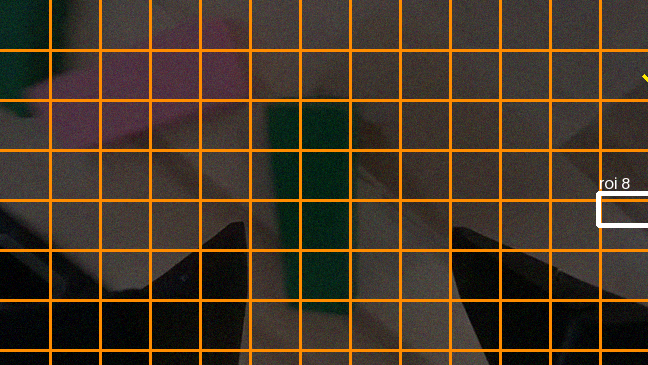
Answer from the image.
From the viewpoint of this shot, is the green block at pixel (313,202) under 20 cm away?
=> Yes.
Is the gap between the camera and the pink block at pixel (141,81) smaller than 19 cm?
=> Yes.
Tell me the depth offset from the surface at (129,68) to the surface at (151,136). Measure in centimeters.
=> About 2.5 cm.
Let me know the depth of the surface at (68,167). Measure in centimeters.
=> About 15.7 cm.
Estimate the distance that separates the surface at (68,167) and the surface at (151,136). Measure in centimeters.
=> About 5.0 cm.
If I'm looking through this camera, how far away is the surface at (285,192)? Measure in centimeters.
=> About 11.4 cm.
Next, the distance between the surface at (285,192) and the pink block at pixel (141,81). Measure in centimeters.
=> About 5.7 cm.
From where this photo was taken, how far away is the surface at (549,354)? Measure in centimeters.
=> About 6.3 cm.
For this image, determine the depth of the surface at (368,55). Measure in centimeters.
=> About 10.3 cm.
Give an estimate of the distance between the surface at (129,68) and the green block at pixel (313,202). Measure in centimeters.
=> About 7.1 cm.
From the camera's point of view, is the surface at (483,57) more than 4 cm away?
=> Yes.
